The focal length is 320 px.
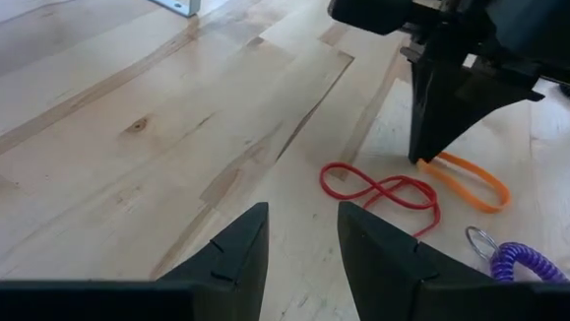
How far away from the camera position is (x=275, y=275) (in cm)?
15.8

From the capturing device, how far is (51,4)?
25.5 centimetres

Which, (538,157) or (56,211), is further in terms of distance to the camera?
(538,157)

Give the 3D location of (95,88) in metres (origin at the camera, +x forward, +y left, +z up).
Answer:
(0.208, 0.127, 0.048)

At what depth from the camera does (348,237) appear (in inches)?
3.78

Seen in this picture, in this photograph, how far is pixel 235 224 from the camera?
0.09 metres

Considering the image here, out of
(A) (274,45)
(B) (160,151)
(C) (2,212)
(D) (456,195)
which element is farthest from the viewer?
(A) (274,45)

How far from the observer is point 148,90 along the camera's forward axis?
0.718 feet

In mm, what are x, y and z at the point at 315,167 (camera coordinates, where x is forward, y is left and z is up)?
(209, -20, -5)

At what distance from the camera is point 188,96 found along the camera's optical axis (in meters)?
0.23

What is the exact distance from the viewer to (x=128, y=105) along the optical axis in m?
0.20

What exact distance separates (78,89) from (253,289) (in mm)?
199

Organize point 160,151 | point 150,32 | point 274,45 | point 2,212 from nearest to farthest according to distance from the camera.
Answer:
point 2,212
point 160,151
point 150,32
point 274,45

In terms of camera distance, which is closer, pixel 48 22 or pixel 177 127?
pixel 177 127

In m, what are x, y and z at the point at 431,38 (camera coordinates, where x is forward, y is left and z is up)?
(0.188, -0.086, 0.071)

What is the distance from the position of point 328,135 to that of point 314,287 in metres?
0.11

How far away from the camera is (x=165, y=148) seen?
0.19 metres

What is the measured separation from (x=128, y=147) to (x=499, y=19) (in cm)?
20.2

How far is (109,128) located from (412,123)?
0.20 metres

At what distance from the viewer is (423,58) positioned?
192 mm

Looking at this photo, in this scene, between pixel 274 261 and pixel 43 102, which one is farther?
pixel 43 102

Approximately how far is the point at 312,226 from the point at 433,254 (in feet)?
0.37

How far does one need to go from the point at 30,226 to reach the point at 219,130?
0.11 metres
